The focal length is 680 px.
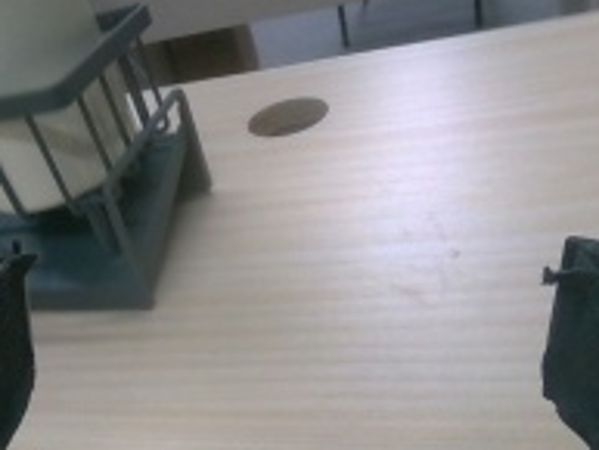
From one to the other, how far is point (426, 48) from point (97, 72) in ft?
0.868

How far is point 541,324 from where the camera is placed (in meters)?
0.235

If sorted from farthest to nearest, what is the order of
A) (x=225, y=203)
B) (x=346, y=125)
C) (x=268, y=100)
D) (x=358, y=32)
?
(x=358, y=32)
(x=268, y=100)
(x=346, y=125)
(x=225, y=203)

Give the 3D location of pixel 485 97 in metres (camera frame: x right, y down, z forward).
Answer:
(0.100, -0.069, 0.380)

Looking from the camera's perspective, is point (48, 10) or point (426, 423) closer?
point (426, 423)

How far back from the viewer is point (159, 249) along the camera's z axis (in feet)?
1.001

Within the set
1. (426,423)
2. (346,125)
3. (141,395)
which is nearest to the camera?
(426,423)

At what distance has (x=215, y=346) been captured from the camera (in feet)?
0.846

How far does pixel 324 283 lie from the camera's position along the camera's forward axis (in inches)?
10.84

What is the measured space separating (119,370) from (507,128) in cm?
22.1

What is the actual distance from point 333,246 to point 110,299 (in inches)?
3.91

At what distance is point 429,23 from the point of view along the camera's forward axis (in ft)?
7.395

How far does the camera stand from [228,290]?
0.285 metres

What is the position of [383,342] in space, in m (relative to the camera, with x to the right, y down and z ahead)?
(0.029, 0.041, 0.242)

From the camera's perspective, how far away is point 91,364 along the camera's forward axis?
0.861 feet

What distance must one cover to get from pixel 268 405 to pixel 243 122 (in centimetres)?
23.2

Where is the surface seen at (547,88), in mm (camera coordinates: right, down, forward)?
(130, -72, 373)

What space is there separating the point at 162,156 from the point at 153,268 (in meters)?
0.061

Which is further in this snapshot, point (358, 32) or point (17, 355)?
point (358, 32)

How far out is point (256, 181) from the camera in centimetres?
35.7

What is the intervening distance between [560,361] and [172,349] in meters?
0.189

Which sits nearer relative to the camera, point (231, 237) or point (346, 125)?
point (231, 237)

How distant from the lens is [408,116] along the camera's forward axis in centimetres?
38.1
